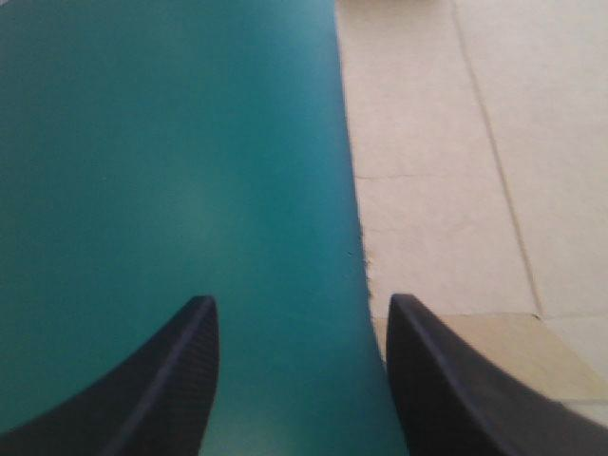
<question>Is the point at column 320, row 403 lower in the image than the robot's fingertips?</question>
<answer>yes</answer>
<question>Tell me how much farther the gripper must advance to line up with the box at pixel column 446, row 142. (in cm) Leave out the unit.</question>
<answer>22.4</answer>
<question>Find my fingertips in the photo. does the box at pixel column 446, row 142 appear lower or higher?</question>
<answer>higher</answer>
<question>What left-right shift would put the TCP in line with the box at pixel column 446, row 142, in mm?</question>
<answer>104 right</answer>
